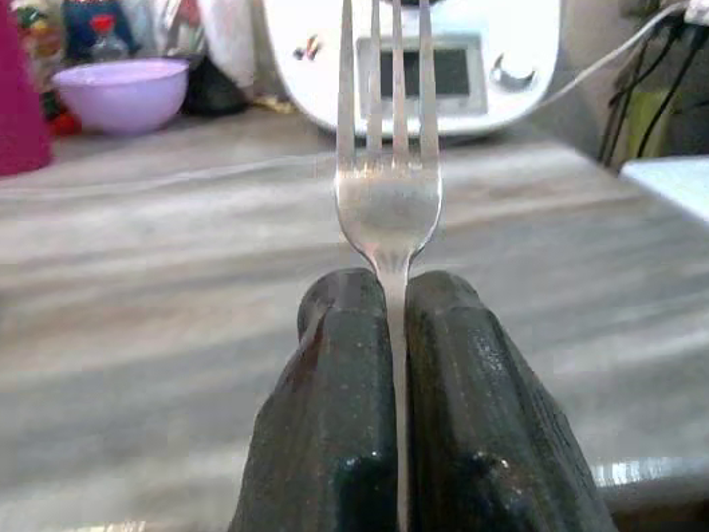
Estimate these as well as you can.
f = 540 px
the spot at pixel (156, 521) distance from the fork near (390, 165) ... 14.6cm
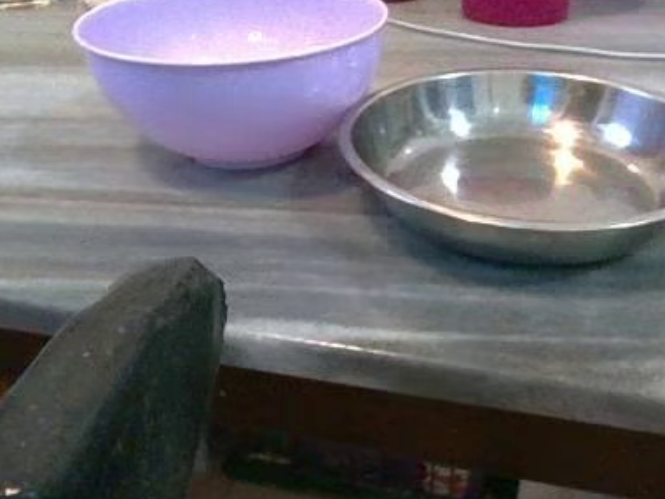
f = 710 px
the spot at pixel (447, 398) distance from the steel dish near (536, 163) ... 13.9cm
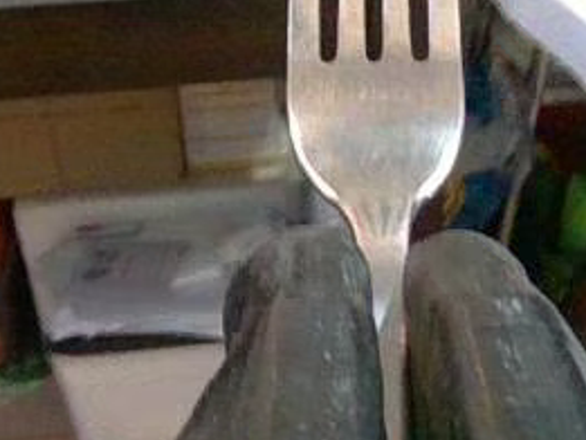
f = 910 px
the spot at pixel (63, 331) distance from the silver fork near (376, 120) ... 98.2cm
